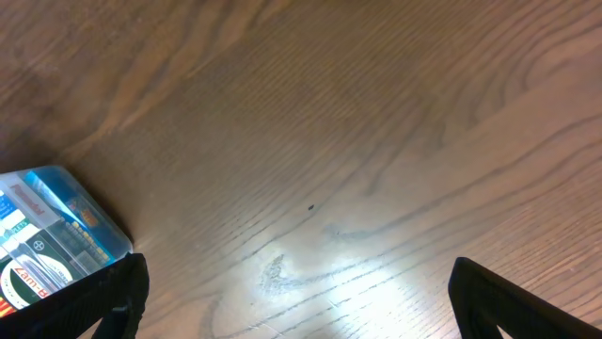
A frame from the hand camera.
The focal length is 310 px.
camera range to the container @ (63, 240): 24.2 centimetres.
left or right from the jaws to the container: Left.
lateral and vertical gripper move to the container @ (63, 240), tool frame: Left: 18.9 centimetres / down: 8.2 centimetres.
